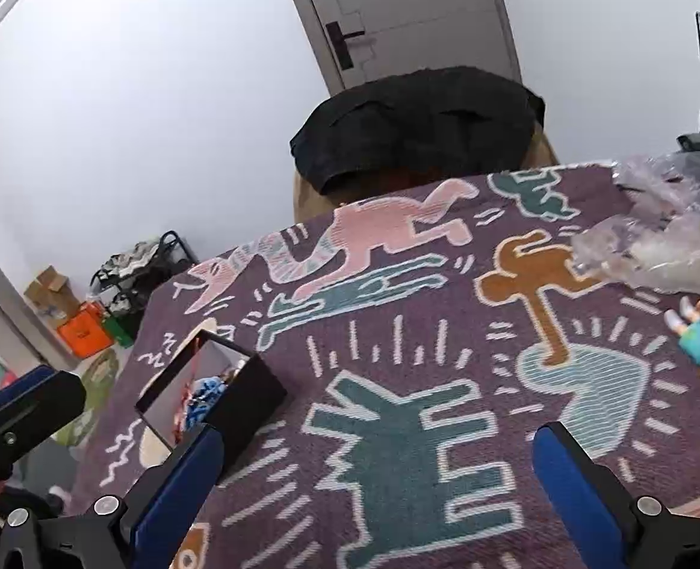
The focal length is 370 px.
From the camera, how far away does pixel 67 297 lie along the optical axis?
1.993m

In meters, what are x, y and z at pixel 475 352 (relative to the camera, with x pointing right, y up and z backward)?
(0.107, -0.057, -0.301)

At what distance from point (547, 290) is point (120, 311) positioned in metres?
2.234

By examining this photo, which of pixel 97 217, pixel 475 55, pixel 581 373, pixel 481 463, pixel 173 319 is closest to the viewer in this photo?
pixel 481 463

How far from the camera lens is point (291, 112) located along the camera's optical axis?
155.8cm

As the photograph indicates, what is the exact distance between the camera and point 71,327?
6.720 ft

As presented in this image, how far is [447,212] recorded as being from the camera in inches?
18.82

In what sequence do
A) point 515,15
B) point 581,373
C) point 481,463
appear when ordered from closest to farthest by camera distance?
point 481,463
point 581,373
point 515,15

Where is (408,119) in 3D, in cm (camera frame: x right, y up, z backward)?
(10.4, 31.2, -64.3)

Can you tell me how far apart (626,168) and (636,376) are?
0.240 m

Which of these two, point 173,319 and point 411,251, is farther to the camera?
point 173,319

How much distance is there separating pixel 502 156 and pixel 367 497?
0.567 meters

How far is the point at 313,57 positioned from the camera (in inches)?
55.43

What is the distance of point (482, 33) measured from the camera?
1319mm

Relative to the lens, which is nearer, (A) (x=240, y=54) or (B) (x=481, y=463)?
(B) (x=481, y=463)

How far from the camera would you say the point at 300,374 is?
0.353 metres

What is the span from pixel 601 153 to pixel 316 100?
3.917 feet

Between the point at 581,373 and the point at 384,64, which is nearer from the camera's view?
the point at 581,373

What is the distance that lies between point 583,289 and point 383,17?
5.006 feet

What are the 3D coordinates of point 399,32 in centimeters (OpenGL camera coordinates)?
(18.9, 110.4, -133.7)

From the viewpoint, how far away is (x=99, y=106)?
140.9cm

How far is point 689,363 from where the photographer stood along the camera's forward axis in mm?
201
